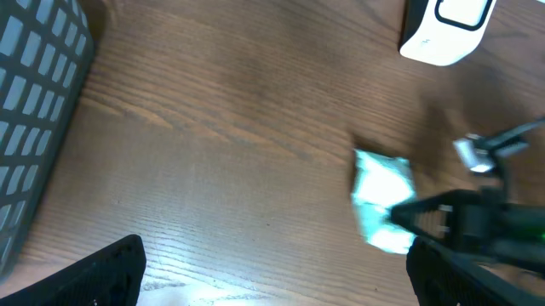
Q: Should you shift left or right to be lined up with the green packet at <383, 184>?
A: Right, judging by the image.
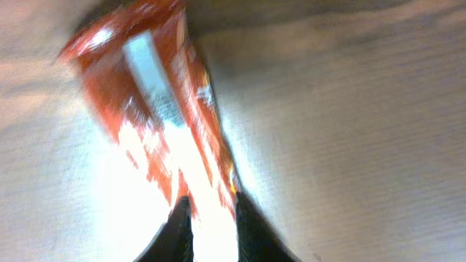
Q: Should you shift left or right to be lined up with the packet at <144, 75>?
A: Left, judging by the image.
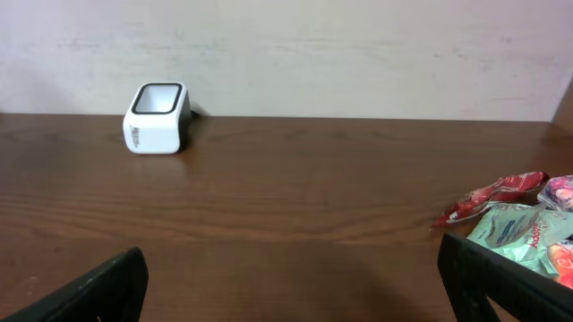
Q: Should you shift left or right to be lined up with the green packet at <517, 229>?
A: Right, judging by the image.
